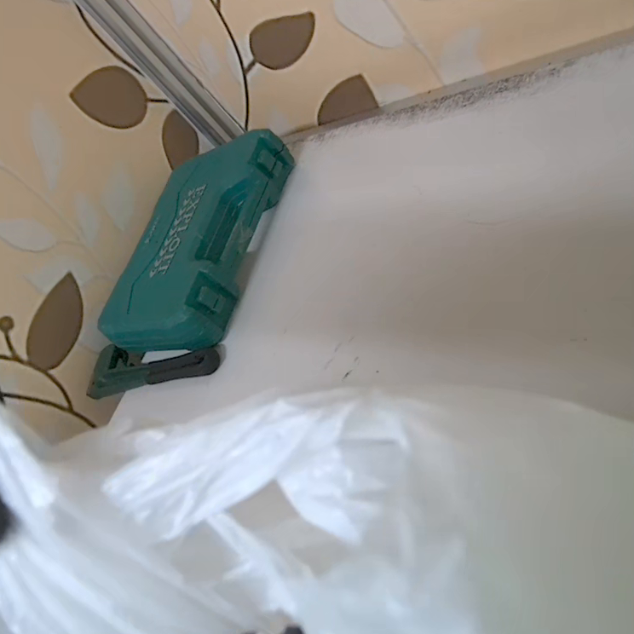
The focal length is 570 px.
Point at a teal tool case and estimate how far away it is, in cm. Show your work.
Location: (173, 301)
Endpoints: (140, 384), (236, 139)
Size in the image = √((236 − 140)² + (384 − 139)²) = 263 px
Real size ≈ 28.2 cm
Depth = focal length × real size / size in the image = 570 × 28.2 / 263 = 61.1 cm
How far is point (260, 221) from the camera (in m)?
0.63
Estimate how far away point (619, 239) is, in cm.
33.7
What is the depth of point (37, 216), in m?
0.66
